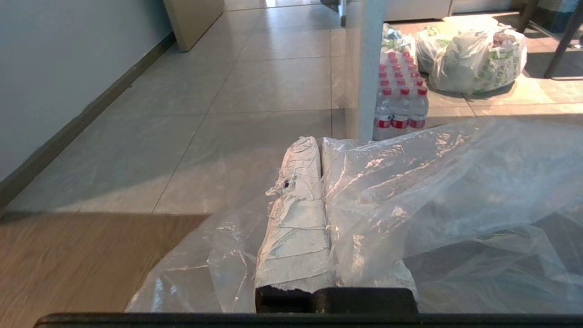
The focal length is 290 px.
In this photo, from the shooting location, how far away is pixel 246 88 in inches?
63.11

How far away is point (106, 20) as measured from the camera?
1.61m

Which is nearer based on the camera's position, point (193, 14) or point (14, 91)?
point (14, 91)

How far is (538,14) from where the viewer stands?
5.896 feet

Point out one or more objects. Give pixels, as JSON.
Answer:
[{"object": "trash bag", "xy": [433, 182]}]

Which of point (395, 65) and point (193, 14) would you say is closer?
point (395, 65)

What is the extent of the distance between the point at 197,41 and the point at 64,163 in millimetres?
1385

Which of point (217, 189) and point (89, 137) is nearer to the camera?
point (217, 189)

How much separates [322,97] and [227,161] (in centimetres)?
59.7

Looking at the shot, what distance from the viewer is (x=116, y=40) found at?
1.68 metres

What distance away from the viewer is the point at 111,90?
1621mm

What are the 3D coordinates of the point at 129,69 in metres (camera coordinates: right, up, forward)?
(-0.989, 0.577, 1.780)

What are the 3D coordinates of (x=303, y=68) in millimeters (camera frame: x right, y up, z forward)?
(65, 562, 1726)

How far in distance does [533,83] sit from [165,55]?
2208 millimetres

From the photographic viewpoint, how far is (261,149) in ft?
3.93

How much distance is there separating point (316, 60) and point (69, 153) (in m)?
1.36

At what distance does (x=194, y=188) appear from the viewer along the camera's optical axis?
1064mm

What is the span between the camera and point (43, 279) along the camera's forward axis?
84.6 cm
